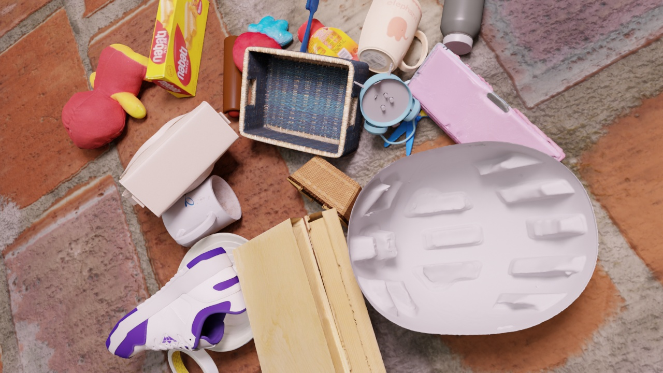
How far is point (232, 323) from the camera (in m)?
0.72
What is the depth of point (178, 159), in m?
0.74
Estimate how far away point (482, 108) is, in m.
0.62
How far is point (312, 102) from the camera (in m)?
0.71
